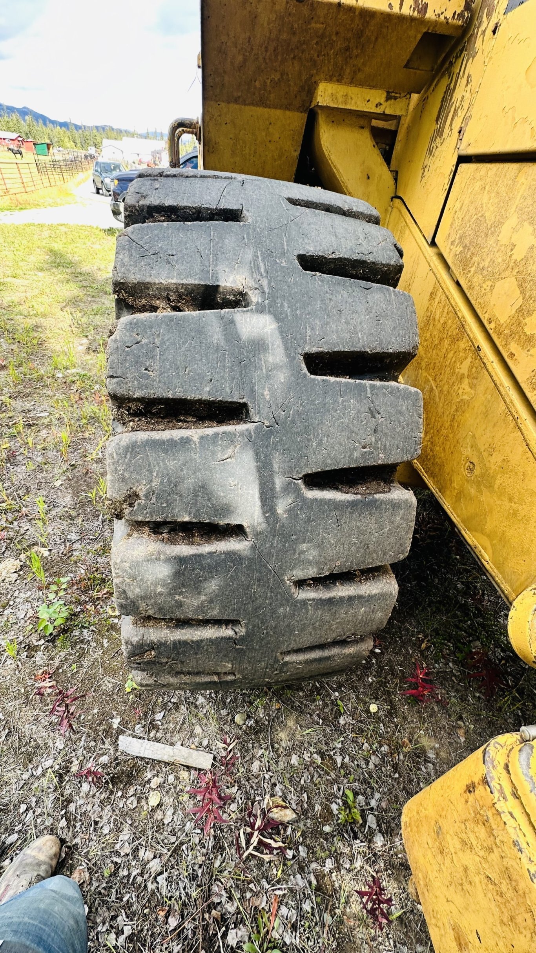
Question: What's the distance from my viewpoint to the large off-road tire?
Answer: ~5.3 feet.

